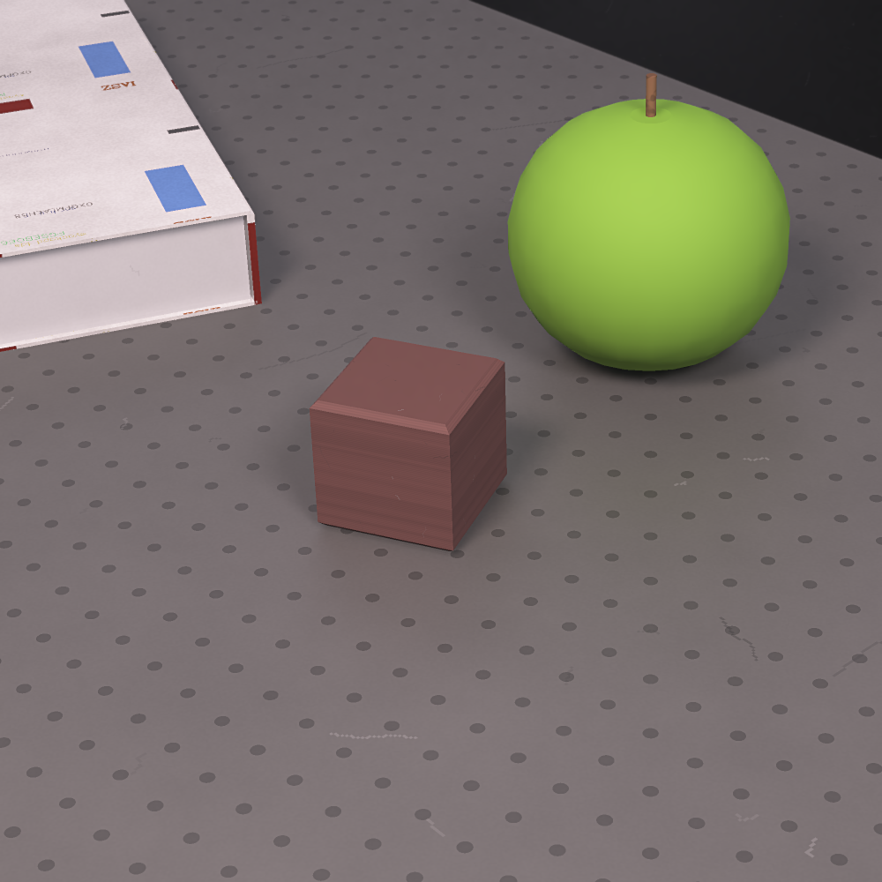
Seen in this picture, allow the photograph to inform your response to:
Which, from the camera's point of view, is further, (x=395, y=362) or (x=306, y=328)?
(x=306, y=328)

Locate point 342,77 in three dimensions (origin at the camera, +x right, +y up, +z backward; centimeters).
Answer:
(-3.2, 11.9, -70.4)

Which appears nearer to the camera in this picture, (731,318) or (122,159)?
(731,318)

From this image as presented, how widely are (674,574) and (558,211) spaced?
9.5 centimetres

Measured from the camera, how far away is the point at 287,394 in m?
0.533

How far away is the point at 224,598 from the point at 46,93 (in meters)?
0.227

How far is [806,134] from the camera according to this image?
0.654m

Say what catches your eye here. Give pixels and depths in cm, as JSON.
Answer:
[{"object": "block", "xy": [409, 442], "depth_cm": 46.0}]

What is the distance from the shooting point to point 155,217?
55.7 centimetres

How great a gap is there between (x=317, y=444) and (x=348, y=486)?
0.012m

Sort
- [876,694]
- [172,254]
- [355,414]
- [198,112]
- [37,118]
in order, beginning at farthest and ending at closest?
1. [198,112]
2. [37,118]
3. [172,254]
4. [355,414]
5. [876,694]

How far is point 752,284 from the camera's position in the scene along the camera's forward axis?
0.508m

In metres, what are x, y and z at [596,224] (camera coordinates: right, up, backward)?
(0.036, 0.050, -0.499)

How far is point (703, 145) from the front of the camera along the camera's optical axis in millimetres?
504

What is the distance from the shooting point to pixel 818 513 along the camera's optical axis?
0.481 metres

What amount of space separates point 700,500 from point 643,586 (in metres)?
0.036

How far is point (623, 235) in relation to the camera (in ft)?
1.630

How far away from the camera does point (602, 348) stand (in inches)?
20.31
